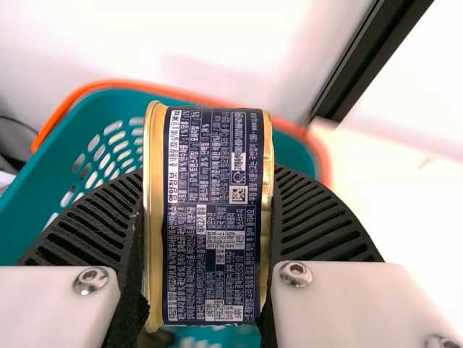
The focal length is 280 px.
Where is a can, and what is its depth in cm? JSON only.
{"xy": [207, 156], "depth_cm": 10.5}
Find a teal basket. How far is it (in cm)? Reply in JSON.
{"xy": [94, 146], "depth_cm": 30.9}
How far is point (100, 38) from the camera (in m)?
0.417
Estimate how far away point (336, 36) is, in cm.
33.1
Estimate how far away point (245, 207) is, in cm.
10.5
